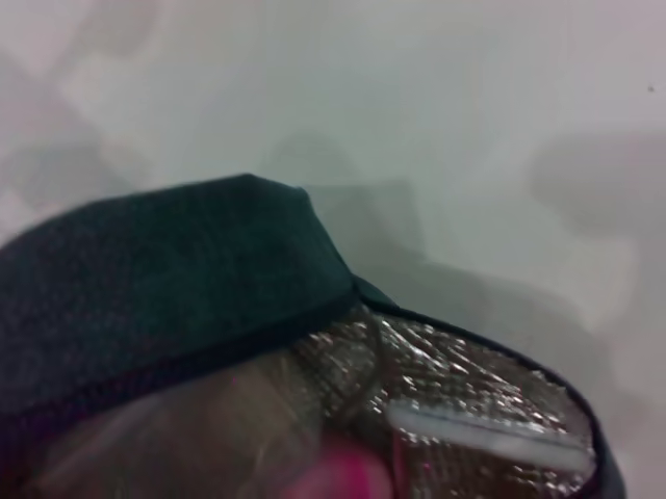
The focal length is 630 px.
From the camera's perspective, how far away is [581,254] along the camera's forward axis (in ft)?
1.050

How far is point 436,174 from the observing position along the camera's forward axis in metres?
0.343

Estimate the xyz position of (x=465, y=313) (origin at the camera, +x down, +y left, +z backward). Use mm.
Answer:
(31, -64, -320)

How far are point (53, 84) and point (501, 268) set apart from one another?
0.295 m

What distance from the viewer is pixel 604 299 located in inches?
12.30

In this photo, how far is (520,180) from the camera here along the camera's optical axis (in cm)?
33.4

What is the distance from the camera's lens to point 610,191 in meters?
0.326

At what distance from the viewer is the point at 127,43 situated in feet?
1.305

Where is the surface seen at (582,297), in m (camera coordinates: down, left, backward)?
(0.023, -0.120, -0.314)

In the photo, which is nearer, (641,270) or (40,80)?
(641,270)

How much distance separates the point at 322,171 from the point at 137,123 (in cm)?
11.9

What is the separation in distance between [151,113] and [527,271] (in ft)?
0.775

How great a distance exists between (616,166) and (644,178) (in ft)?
0.048

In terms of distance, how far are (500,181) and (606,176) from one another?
0.053m

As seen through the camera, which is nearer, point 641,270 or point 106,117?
point 641,270

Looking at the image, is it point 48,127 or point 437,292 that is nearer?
point 437,292

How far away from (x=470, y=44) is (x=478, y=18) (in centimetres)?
1.7

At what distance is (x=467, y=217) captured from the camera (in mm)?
333

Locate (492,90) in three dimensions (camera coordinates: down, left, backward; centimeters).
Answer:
(-8.9, -8.4, -35.0)

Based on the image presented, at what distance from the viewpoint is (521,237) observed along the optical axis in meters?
0.327

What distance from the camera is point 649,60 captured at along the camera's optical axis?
341 millimetres
